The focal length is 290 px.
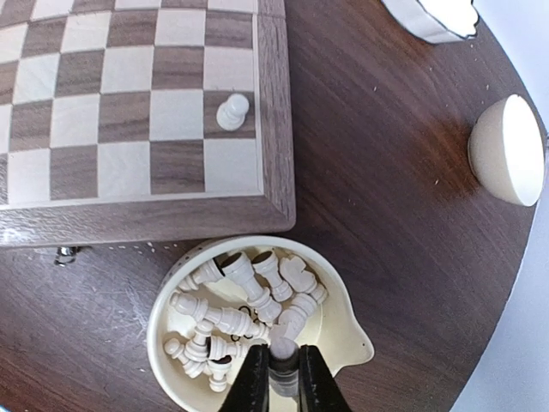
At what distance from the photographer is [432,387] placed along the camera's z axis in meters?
0.263

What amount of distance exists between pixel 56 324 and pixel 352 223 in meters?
0.230

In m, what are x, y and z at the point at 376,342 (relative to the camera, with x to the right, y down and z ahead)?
(0.087, 0.124, 0.229)

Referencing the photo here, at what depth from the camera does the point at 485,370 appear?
0.294 meters

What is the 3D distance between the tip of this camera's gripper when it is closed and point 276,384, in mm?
11

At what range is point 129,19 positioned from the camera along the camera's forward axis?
0.454ft

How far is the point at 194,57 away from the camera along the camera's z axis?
153mm

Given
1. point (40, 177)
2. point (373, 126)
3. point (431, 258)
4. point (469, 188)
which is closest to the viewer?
point (40, 177)

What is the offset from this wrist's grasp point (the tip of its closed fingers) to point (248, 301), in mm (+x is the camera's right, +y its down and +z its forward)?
(-20, 5, 77)

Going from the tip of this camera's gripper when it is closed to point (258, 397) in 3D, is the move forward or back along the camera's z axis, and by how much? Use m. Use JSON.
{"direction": "back", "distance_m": 0.028}

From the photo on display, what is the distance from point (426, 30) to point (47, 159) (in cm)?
32.5

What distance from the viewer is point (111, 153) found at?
140 millimetres

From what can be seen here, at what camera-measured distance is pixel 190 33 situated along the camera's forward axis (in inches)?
5.98

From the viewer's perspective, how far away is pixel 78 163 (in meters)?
0.133

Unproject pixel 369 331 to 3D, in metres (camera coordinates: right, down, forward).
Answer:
(0.078, 0.110, 0.226)

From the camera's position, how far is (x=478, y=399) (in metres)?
0.275

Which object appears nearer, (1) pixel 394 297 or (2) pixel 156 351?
(2) pixel 156 351

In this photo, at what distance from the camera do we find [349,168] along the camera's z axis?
217mm

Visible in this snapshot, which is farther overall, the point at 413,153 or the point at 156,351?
the point at 413,153

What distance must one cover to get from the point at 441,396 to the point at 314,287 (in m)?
0.280

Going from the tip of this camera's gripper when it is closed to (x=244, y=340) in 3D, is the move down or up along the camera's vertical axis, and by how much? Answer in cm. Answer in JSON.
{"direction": "down", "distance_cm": 3.0}

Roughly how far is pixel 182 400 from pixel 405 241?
0.212 meters

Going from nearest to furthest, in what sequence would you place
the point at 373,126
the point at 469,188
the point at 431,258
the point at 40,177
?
the point at 40,177, the point at 373,126, the point at 431,258, the point at 469,188

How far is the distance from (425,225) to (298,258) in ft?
0.465

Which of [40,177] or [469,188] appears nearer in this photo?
[40,177]

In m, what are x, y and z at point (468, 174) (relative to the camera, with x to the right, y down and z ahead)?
(0.209, -0.032, 0.273)

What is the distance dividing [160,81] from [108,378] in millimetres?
201
